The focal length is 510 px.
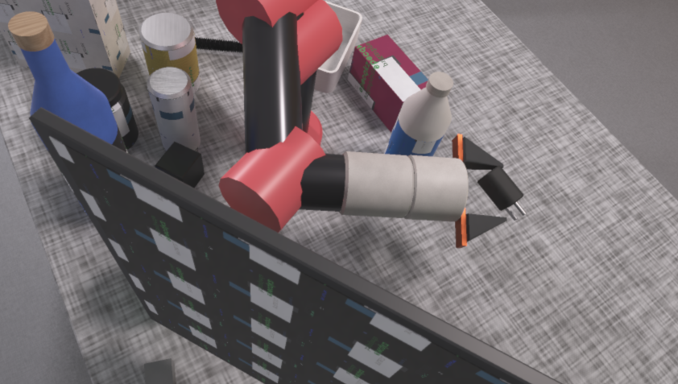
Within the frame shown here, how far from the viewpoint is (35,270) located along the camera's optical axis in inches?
53.87

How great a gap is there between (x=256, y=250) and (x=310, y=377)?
192mm

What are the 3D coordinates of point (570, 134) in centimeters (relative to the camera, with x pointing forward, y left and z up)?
(86.2, -39.5, 9.9)

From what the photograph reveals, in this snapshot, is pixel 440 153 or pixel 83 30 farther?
pixel 440 153

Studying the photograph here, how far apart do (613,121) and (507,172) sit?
1.44 meters

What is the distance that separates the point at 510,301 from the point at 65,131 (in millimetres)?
605

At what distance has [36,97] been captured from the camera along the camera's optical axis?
0.48 meters

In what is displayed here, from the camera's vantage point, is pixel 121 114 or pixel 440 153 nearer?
pixel 121 114

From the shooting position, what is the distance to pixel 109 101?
63.3 centimetres

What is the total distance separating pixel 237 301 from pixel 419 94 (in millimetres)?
405

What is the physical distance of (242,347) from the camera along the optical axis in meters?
0.42

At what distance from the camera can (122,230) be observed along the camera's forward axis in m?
0.32

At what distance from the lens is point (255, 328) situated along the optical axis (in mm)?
349

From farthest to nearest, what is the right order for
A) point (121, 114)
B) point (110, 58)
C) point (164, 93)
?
1. point (110, 58)
2. point (121, 114)
3. point (164, 93)

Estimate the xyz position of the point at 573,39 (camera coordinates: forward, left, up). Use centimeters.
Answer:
(218.8, -101.5, 65.8)

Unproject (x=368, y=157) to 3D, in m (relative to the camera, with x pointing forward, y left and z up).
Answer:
(0.531, -0.031, 0.036)

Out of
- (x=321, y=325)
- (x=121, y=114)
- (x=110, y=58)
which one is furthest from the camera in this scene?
(x=110, y=58)

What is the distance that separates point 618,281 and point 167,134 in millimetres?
670

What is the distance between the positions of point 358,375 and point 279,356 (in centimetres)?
8.5

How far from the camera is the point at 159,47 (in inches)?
27.07

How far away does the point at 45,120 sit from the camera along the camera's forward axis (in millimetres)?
241

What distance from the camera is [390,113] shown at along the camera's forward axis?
0.79 metres

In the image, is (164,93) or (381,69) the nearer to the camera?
(164,93)
